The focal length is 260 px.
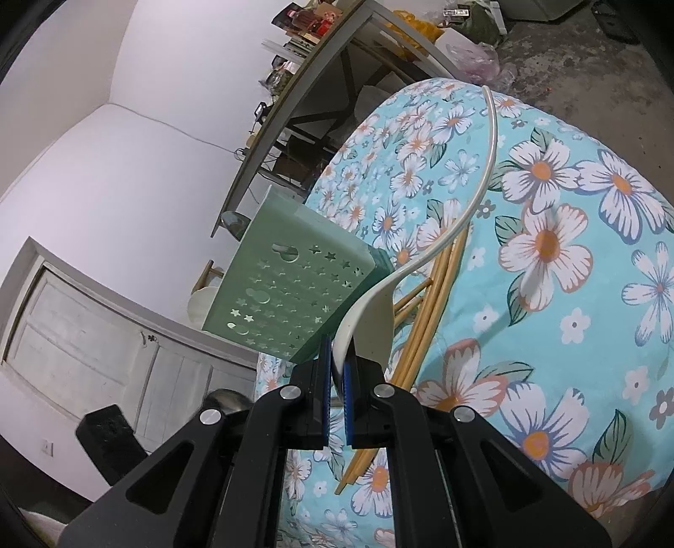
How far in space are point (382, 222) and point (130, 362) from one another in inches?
67.94

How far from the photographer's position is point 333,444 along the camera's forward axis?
206 millimetres

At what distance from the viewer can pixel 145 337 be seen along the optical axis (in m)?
1.337

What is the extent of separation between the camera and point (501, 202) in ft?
0.519

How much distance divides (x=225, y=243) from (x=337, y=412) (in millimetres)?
1732

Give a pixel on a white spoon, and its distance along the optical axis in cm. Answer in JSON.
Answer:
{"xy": [370, 320], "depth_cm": 12.7}

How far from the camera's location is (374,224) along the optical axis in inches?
12.44

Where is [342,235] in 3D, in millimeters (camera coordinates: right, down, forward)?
(8, -42, 248)

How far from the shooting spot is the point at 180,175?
1733 millimetres

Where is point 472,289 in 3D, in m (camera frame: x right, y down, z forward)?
(0.094, 0.008, 0.159)

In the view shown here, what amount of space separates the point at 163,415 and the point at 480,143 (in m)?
1.825

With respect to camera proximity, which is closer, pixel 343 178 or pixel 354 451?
pixel 354 451

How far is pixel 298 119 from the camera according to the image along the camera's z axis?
154.7cm

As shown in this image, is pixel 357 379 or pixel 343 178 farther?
pixel 343 178

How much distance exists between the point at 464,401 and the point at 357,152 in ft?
1.520

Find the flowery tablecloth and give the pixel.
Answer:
(590, 337)

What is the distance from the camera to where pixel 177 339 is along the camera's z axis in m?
1.445

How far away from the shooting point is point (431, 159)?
0.252 m

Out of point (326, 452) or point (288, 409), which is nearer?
point (288, 409)
